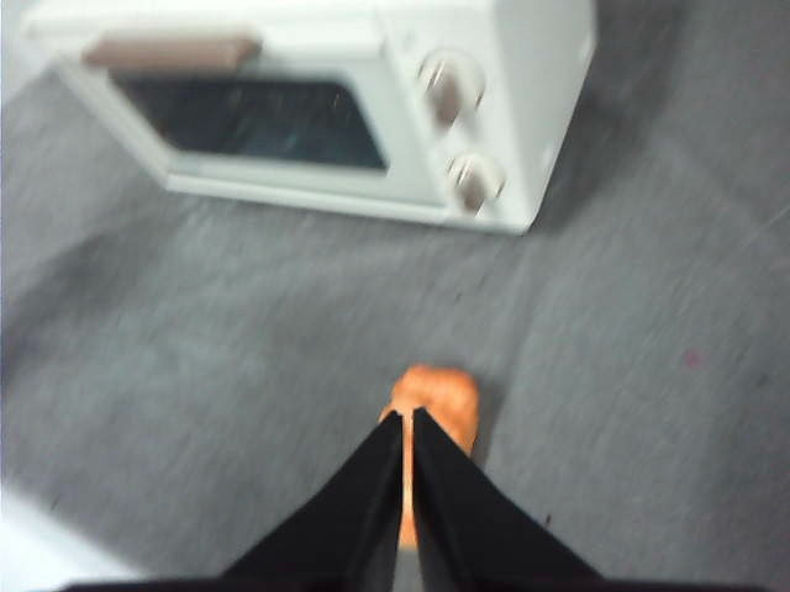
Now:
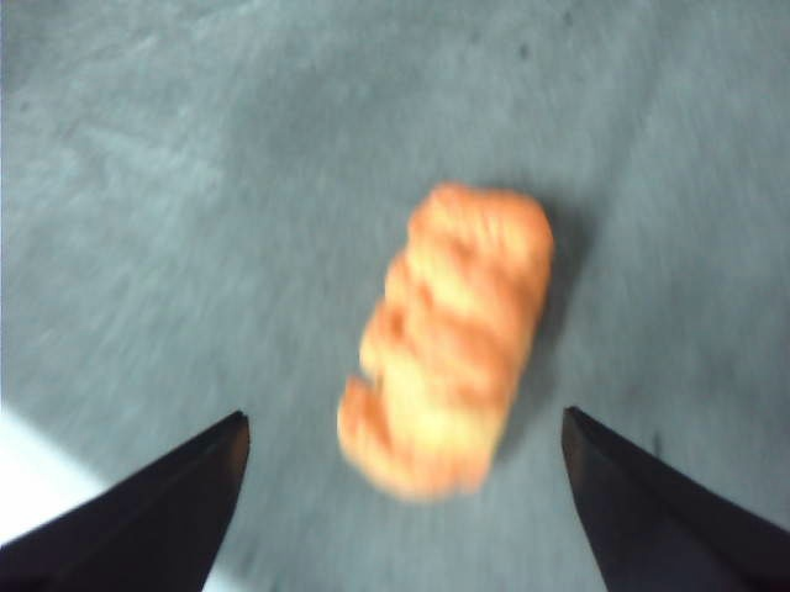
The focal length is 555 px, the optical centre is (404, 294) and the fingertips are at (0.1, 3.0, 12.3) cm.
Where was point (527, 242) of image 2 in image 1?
[463, 396]
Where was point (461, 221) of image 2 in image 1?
[424, 385]
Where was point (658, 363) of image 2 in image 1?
[545, 471]
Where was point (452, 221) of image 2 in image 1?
[419, 385]
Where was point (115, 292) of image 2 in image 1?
[180, 442]
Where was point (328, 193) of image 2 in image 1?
[338, 374]
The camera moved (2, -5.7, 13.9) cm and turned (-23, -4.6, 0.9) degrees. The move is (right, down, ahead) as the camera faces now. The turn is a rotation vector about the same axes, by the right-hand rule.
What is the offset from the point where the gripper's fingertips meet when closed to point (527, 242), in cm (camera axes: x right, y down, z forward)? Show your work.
In image 1: (463, 396)
Lens distortion: small
Corrected for the turn = (463, 396) rotated by (23, 4.6, -0.9) degrees = (510, 168)
Parallax in y = 168 - 242 = -74 px
Pixels from centre = 168 - 294 = -126 px
Depth = (focal length * move down - pixels from centre * move ahead) / parallax = (555 * (-5.7) - (-126) * 13.9) / (-74) = (-3163.5 - (-1751.4)) / (-74) = -1412.1 / (-74) = 19.1 cm
Right of the camera = (x - centre x) * depth / focal length = (527 - 404) * 19.1 / 555 = 4.2 cm
Down from the camera = (y - centre y) * depth / focal length = (242 - 294) * 19.1 / 555 = -1.8 cm
Offset = (right, down, depth) - fingertips = (4.2, -1.8, 19.1) - (0.1, 3.0, 12.3) = (4.1, -4.8, 6.8) cm
Between the fingers? no
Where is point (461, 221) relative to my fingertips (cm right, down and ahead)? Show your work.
In image 1: (424, 385)
Lens distortion: small
Corrected for the turn = (424, 385) rotated by (23, 4.6, -0.9) degrees = (470, 158)
Parallax in y = 158 - 221 = -63 px
Pixels from centre = 158 - 294 = -136 px
Depth = (focal length * move down - pixels from centre * move ahead) / parallax = (555 * (-5.7) - (-136) * 13.9) / (-63) = (-3163.5 - (-1890.4)) / (-63) = -1273.1 / (-63) = 20.2 cm
Right of the camera = (x - centre x) * depth / focal length = (461 - 404) * 20.2 / 555 = 2.1 cm
Down from the camera = (y - centre y) * depth / focal length = (221 - 294) * 20.2 / 555 = -2.7 cm
Offset = (right, down, depth) - fingertips = (2.1, -2.7, 20.2) - (0.1, 3.0, 12.3) = (2.0, -5.7, 7.9) cm
Between the fingers? no
